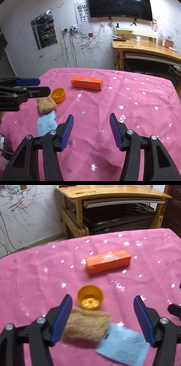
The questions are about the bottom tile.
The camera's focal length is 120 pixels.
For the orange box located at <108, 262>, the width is 3.4cm.
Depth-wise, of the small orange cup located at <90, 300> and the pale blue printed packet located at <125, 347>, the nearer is the pale blue printed packet.
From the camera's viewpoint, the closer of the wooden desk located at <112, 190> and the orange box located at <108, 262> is the orange box.
